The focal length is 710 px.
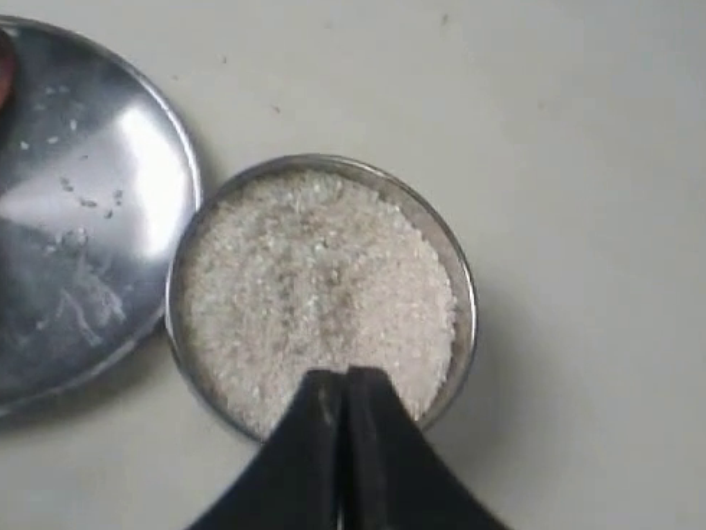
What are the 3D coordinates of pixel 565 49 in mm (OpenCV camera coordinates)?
(148, -151, 492)

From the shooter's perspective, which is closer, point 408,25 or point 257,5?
point 257,5

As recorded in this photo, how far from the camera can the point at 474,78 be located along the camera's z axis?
1.504ft

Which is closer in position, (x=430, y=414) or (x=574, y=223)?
(x=430, y=414)

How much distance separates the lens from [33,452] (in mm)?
311

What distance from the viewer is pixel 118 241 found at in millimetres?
349

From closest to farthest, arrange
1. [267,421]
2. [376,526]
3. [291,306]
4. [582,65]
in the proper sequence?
[376,526] → [267,421] → [291,306] → [582,65]

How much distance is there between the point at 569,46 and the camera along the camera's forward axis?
1.620 ft

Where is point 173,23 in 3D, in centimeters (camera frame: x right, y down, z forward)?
(-10.3, -13.9, 40.5)

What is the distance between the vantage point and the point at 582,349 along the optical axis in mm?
412

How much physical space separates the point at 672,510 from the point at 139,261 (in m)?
0.310

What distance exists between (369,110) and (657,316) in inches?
8.46

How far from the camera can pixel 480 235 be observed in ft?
1.372

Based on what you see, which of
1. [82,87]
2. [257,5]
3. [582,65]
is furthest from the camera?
[582,65]

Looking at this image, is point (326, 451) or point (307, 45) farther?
point (307, 45)

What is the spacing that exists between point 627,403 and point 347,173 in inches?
8.32

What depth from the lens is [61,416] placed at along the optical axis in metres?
0.319

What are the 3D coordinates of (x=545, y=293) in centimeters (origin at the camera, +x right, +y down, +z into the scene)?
(11.3, 1.6, 41.8)

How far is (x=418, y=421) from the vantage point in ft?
0.991

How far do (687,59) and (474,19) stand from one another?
17.4 cm

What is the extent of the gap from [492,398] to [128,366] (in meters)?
0.187

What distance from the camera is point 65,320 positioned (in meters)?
0.330

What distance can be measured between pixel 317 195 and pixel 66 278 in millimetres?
125
